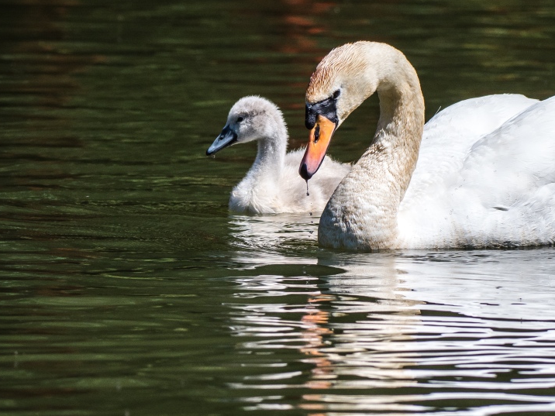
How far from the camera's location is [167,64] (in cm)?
3074

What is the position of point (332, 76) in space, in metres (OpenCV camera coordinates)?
(0.30, -0.71, 16.69)

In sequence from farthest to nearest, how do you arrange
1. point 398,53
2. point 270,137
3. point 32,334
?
point 270,137 → point 398,53 → point 32,334

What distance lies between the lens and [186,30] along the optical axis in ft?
116

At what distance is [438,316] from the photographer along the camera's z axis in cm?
1442

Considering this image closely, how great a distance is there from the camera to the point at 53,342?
13.5 meters

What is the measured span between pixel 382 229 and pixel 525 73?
1260cm

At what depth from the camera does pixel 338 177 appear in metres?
21.6

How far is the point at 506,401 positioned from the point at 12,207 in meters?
8.15

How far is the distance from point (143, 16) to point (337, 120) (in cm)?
2063

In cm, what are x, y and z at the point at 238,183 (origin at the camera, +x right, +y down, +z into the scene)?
(-27, -16, 2096)

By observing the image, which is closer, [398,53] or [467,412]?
[467,412]

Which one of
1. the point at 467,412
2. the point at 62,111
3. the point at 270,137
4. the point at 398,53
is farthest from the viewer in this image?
the point at 62,111

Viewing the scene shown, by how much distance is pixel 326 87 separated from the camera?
656 inches

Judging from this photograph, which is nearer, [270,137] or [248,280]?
[248,280]

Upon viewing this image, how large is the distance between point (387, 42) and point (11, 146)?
36.5ft

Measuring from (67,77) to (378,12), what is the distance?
941cm

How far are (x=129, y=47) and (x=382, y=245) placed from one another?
15.7m

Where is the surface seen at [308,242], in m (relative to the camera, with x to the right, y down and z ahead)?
(0.19, 0.21, 18.64)

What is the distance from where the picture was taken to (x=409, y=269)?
16629mm

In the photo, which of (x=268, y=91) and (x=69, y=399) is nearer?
(x=69, y=399)

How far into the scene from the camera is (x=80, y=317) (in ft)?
47.4

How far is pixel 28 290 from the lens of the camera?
15443 millimetres
